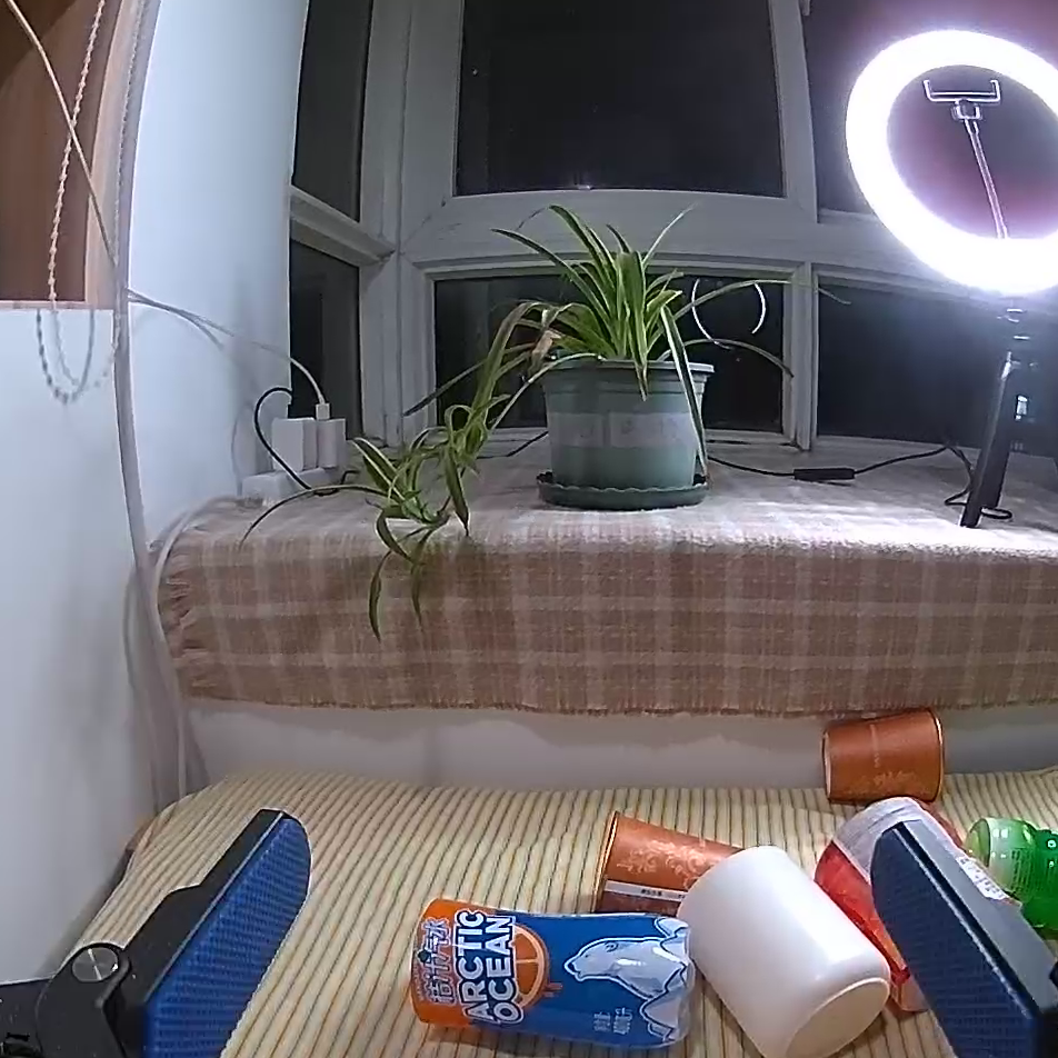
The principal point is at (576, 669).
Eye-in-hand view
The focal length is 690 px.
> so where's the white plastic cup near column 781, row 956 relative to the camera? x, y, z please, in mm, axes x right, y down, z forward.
[86, 142, 265]
